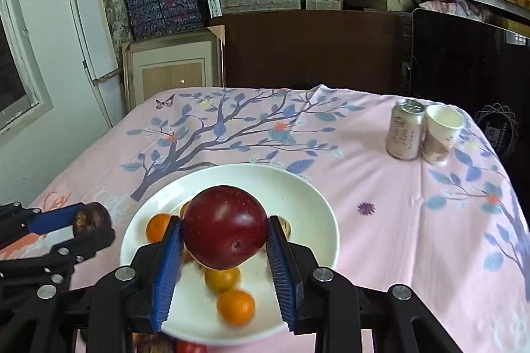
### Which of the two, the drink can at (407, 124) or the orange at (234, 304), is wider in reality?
drink can

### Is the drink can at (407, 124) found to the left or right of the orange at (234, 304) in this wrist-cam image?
right

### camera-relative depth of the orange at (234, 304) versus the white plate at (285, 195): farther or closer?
closer

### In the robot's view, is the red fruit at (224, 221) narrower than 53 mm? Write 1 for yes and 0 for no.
1

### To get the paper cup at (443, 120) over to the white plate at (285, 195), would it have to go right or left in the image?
left

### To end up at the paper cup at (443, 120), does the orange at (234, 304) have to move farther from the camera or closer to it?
farther

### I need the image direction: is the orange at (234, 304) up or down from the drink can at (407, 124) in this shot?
down

